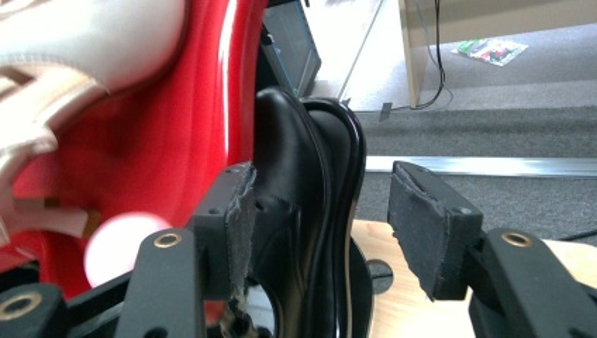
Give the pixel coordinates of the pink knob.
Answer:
(117, 247)

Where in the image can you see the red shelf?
(182, 140)

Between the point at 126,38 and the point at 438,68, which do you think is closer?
the point at 126,38

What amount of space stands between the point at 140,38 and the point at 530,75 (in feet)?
6.109

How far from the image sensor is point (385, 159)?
1.454m

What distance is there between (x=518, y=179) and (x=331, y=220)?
1.215m

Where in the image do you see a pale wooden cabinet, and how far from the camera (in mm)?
[493, 21], 1191 mm

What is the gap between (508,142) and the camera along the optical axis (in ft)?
4.224

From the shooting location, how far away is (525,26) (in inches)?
45.60

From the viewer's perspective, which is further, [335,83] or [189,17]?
[335,83]

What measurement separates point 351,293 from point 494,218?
959mm

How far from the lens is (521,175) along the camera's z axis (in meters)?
1.176

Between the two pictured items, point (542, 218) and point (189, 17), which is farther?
point (542, 218)

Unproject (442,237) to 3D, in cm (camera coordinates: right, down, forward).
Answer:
(3.4, 1.6, 7.2)

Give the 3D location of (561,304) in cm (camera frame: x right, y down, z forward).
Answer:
(4.3, 2.2, 5.0)

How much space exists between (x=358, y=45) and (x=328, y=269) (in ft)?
7.287

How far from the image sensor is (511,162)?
122.1 cm

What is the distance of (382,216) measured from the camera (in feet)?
4.145

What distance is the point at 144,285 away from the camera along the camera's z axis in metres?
0.056

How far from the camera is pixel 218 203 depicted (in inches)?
2.93
